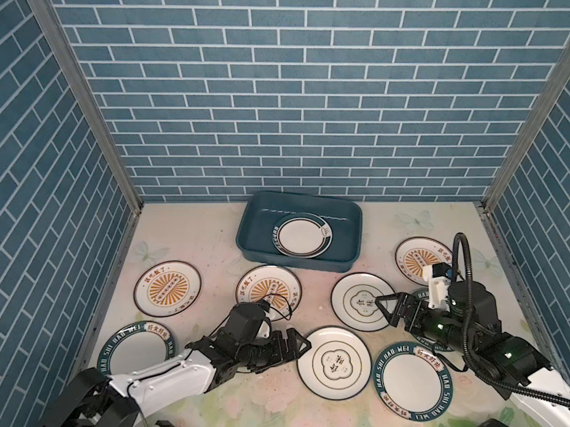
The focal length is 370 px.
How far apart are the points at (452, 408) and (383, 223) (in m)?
0.58
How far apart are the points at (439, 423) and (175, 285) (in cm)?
74.1
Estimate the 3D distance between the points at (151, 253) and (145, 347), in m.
0.31
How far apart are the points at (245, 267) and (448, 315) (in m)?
0.60
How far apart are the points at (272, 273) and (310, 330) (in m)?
0.20
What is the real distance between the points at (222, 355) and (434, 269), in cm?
42.9
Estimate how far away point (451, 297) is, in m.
0.60
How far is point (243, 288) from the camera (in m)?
1.02
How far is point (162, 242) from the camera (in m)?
1.15
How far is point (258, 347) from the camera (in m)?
0.75
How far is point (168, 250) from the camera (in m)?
1.13
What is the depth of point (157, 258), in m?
1.11
